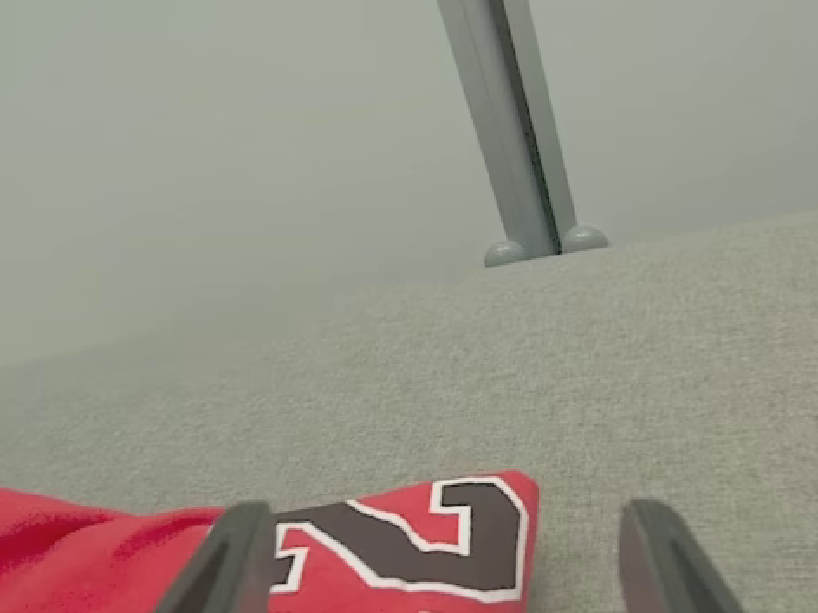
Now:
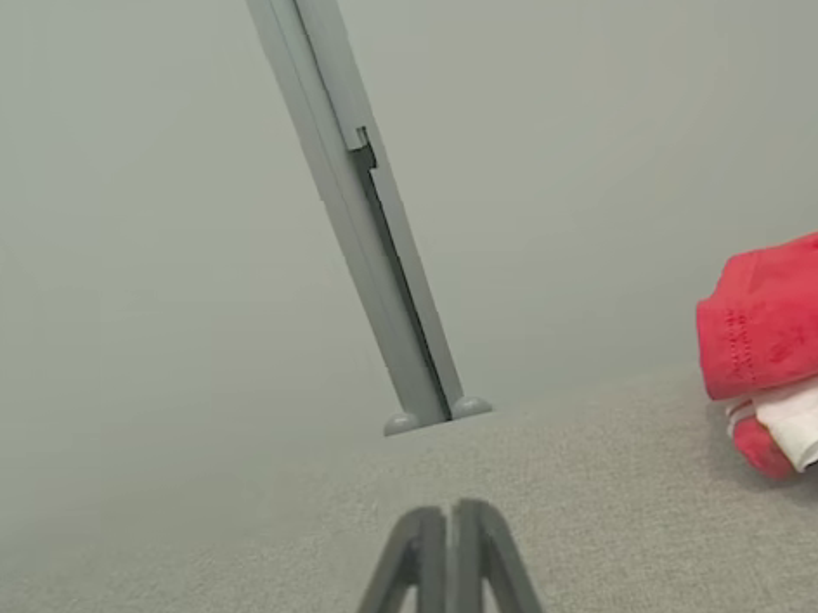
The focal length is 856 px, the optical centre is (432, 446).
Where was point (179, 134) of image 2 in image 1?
out of view
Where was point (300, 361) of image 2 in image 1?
[396, 174]
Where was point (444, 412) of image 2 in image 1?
[553, 244]
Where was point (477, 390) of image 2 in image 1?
[591, 220]
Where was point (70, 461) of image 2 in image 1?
[154, 271]
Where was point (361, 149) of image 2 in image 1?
out of view
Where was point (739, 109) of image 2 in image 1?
out of view
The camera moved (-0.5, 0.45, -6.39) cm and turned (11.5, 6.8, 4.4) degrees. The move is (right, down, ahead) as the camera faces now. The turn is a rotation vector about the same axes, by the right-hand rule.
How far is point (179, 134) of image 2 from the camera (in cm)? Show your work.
Match in image 1: out of view, so can't triangulate
Depth by eye ≈ 73.9 cm
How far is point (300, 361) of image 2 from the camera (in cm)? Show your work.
Match in image 1: (396, 174)
Lens distortion: small
With the camera's turn undone = (396, 174) rotated by (-11.5, -6.8, -4.4) degrees = (283, 359)
Parallax in x = 283 - 300 = -17 px
Pixels from centre = 283 - 432 = -149 px
Depth = (focal length · move right - pixels from centre · move ahead) / parallax = (856 · (-0.5) - (-149) · (-6.39)) / (-17) = (-428 - 952.11) / (-17) = -1380.11 / (-17) = 81.2 cm
